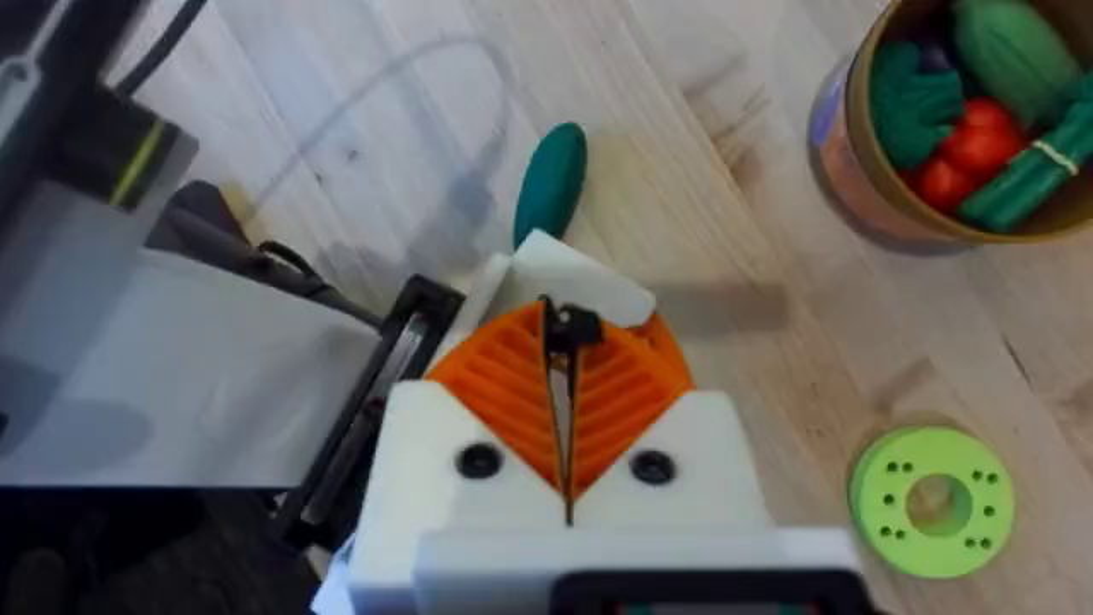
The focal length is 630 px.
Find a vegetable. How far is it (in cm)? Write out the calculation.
Pixel: (550, 176)
Endpoints: (521, 180), (579, 194)
Size in the image = sqrt((579 - 521)**2 + (194 - 180)**2) = 60 px
Real size ~ 3.6 cm
Distance from the camera = focal length * real size / size in the image = 630 * 3.6 / 60 = 37.8 cm
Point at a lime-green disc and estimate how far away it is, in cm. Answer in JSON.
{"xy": [933, 501], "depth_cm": 38.2}
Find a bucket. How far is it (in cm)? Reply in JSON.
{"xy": [883, 168], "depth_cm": 29.1}
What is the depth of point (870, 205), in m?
0.333
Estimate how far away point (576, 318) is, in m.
0.184
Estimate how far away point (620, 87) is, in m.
0.393
